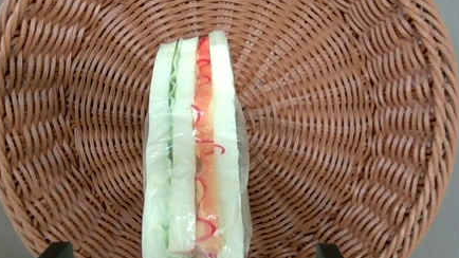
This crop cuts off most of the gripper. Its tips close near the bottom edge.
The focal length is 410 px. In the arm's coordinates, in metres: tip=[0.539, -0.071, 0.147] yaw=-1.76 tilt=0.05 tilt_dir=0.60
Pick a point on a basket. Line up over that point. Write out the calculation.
Basket: pixel (363, 71)
Where the gripper would land: (204, 222)
Gap right in the image ≈ 0.102 m
Gap up in the image ≈ 0.067 m
Image right, in the arm's axes = (cos(yaw), sin(yaw)) = (cos(-1.76), sin(-1.76)) = (-0.188, -0.982)
Image up, in the arm's axes = (-sin(yaw), cos(yaw)) = (0.982, -0.188)
Move = gap right × image right + gap up × image up = 0.102 × (-0.188, -0.982) + 0.067 × (0.982, -0.188) = (0.047, -0.113) m
New position = tip + move = (0.539, -0.071) + (0.047, -0.113) = (0.586, -0.184) m
Length of the move = √(0.047² + (-0.113)²) = 0.122 m
Lined up to begin with (within 0.02 m)? 0.122 ≥ 0.02, so no
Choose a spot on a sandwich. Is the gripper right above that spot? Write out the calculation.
Sandwich: pixel (195, 178)
Where the gripper would land: (204, 222)
Gap right in the image ≈ -0.005 m
Gap up in the image ≈ 0.017 m
Image right, in the arm's axes = (cos(yaw), sin(yaw)) = (cos(-1.76), sin(-1.76)) = (-0.188, -0.982)
Image up, in the arm's axes = (-sin(yaw), cos(yaw)) = (0.982, -0.188)
Move = gap right × image right + gap up × image up = -0.005 × (-0.188, -0.982) + 0.017 × (0.982, -0.188) = (0.018, 0.002) m
New position = tip + move = (0.539, -0.071) + (0.018, 0.002) = (0.557, -0.069) m
Length of the move = √(0.018² + 0.002²) = 0.018 m
Lined up (within 0.02 m)? 0.018 < 0.02, so yes
